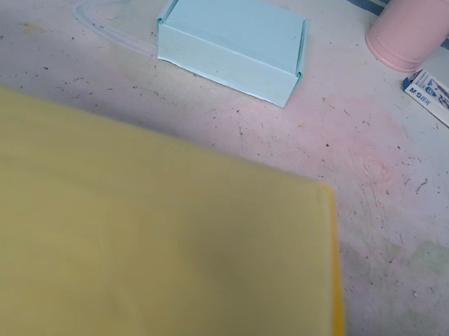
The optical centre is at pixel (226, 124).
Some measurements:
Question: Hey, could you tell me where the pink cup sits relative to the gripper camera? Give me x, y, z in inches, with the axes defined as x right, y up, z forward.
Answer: (9.4, 6.0, 13.4)

